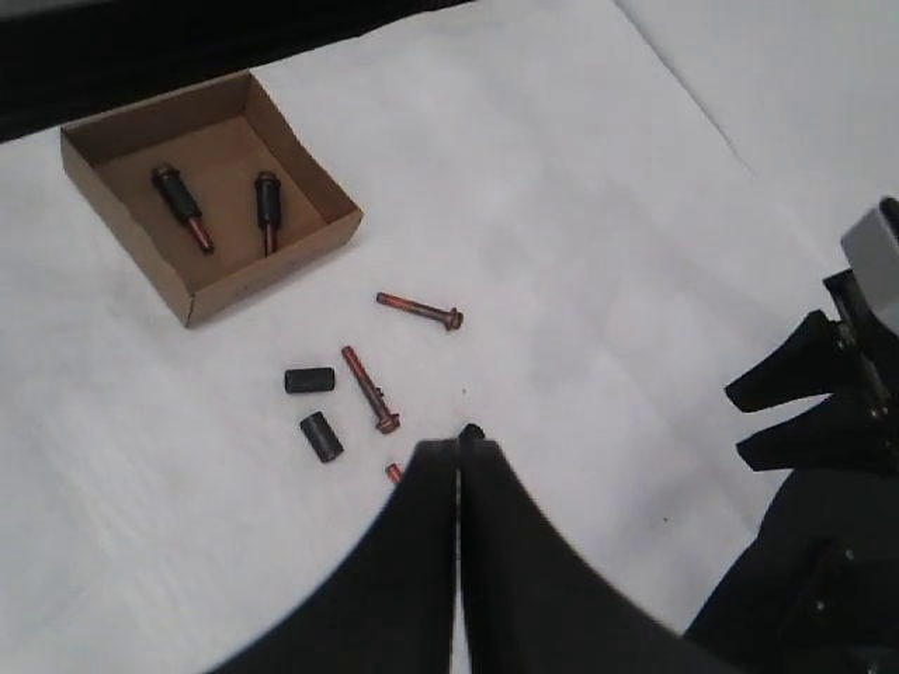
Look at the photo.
is the cardboard box thinner than 0.06 m across
Write 1 for yes and 0 for no.
0

Give me the range from the camera to the cardboard box.
Looks like 0.493 m.

